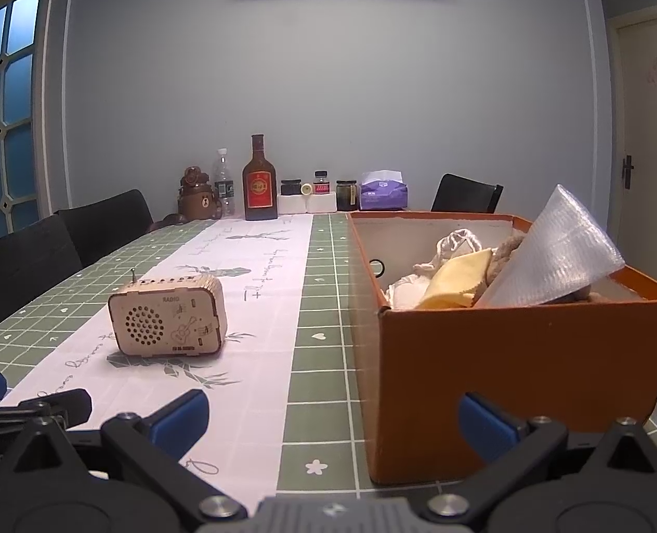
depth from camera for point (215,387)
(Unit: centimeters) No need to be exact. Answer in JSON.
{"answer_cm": 32}
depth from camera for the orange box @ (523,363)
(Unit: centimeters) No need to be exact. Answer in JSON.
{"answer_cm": 18}
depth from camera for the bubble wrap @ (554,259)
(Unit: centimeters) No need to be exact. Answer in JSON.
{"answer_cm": 18}
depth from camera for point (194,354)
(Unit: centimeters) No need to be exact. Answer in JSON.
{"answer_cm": 37}
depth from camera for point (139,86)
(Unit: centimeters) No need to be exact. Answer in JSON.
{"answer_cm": 116}
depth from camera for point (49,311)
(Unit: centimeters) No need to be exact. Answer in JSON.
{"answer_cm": 50}
